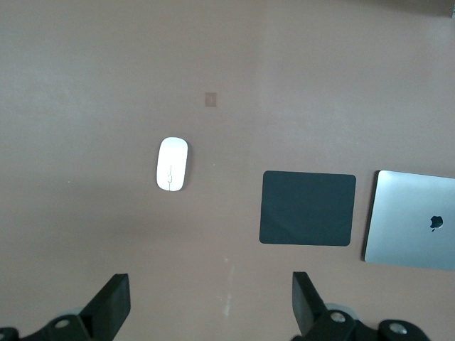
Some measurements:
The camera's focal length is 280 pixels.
> How far back from the lens is the closed laptop at (413, 219)? Use inches. Roughly is fine. Digits only.
24
> How broad is the mouse at (172, 165)? Use inches. Roughly is fine. Digits only.
2
> Figure out the length of the mouse at (172, 165). Use inches. Roughly is fine. Digits only.
5
> From the camera, how far is the mouse at (172, 165)? Use inches. Roughly is fine. Digits only.
23
